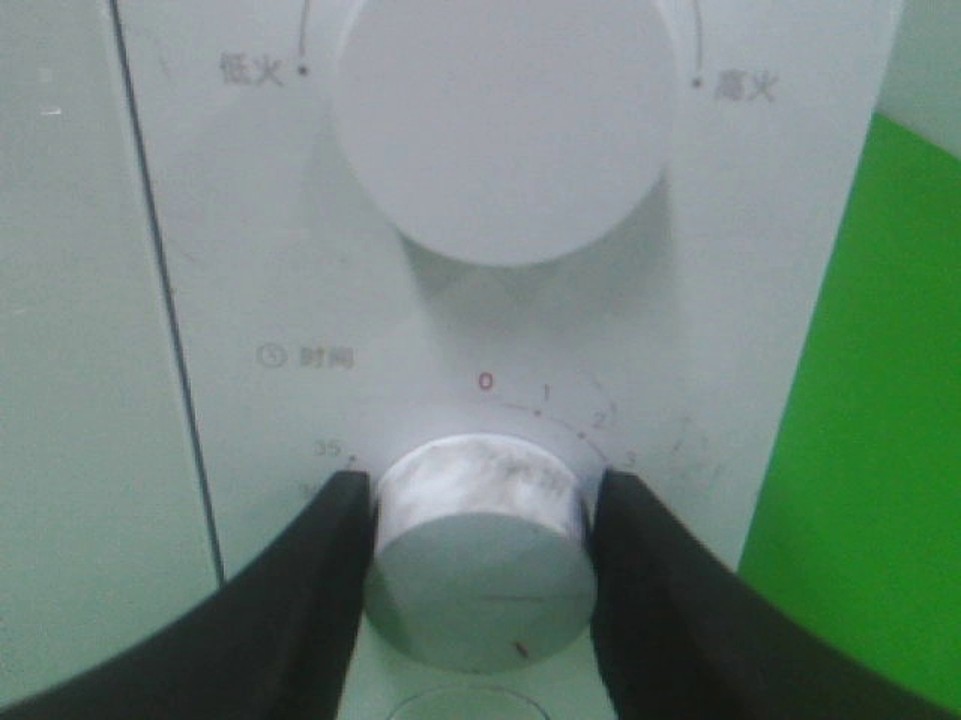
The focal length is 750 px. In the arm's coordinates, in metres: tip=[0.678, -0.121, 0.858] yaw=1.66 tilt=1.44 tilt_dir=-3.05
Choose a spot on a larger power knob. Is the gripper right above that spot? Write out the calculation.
Larger power knob: at (503, 111)
Spot straight below the gripper: (482, 527)
Offset right in the image ≈ -0.001 m
Offset up in the image ≈ -0.011 m (measured in the arm's xy plane; from this camera angle, the point appears above the landing spot)
Image right, in the arm's axes = (cos(yaw), sin(yaw)) = (cos(1.66), sin(1.66)) = (-0.089, 0.996)
Image up, in the arm's axes = (-sin(yaw), cos(yaw)) = (-0.996, -0.089)
Move = offset right * image right + offset up * image up = -0.001 * (-0.089, 0.996) + (-0.011) * (-0.996, -0.089) = (0.011, 0.000) m
New position = tip + move = (0.678, -0.121) + (0.011, 0.000) = (0.689, -0.121) m
Distance to move = sqrt(0.011^2 + 0.000^2) = 0.011 m
Lined up (within 0.02 m)? 0.011 < 0.02, so yes
